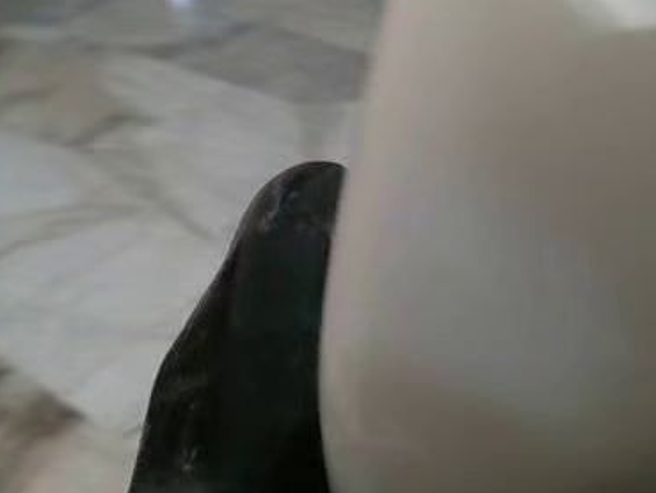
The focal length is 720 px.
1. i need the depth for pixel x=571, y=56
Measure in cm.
5.7 cm
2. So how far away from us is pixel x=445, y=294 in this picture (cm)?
6.8 cm
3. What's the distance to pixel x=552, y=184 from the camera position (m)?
0.060 m
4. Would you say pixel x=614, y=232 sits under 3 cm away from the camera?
no
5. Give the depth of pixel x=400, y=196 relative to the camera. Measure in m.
0.068 m
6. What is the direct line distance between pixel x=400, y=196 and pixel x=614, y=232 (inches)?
0.7 in
